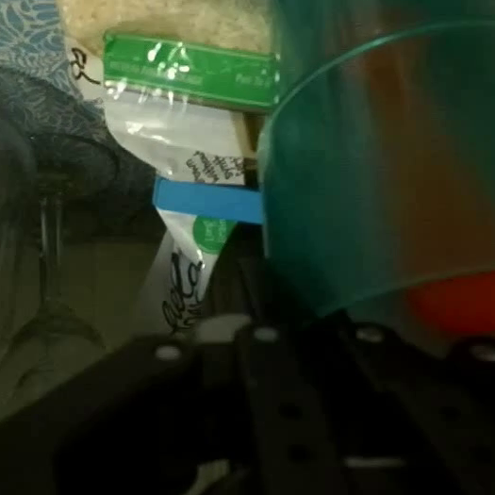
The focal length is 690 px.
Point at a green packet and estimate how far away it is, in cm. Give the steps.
Location: (225, 78)
Opposite edges: (185, 95), (193, 43)
Span in pixels = sqrt((193 - 185)^2 + (95 - 43)^2) = 53 px
Physical span: about 1.8 cm
Depth = focal length * physical span / span in pixels = 690 * 1.8 / 53 = 23.4 cm
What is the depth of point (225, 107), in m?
0.247
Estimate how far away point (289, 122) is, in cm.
16.2
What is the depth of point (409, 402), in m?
0.100
